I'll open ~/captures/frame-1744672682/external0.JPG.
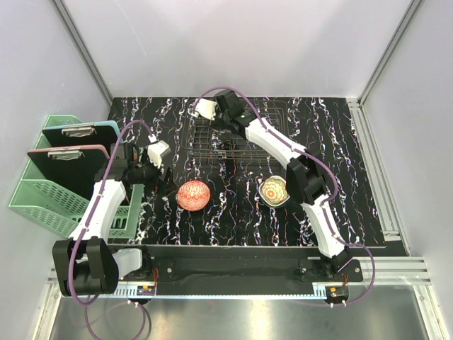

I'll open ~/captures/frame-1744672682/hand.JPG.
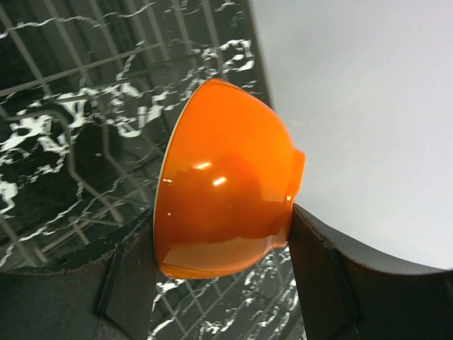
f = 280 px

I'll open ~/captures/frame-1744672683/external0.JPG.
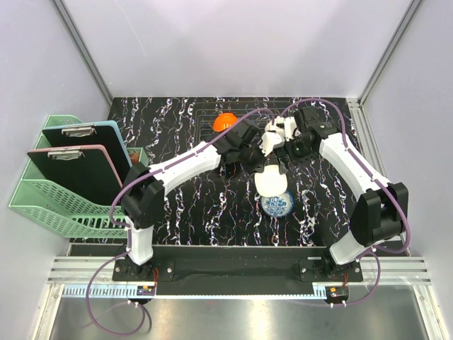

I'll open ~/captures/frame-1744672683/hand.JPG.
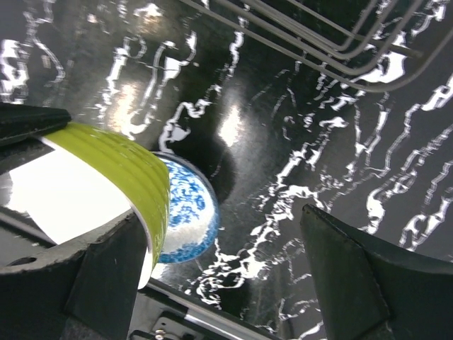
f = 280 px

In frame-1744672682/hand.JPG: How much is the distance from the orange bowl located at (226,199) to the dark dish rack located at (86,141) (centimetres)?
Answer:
18.2
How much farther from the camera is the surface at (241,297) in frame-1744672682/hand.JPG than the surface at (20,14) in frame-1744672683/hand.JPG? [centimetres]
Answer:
18.4
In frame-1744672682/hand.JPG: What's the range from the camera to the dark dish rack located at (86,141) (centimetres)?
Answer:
23.9
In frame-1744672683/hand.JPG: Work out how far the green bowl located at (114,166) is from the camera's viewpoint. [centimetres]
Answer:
13.4
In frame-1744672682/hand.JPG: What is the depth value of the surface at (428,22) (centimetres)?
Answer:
24.2
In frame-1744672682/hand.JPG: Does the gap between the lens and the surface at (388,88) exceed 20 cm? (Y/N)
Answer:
Y
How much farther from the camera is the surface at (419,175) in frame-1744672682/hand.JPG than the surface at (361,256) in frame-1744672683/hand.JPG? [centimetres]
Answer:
23.4
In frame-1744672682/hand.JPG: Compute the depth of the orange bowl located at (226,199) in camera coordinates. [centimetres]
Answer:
11.0
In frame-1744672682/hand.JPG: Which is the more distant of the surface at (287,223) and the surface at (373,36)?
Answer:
surface at (373,36)
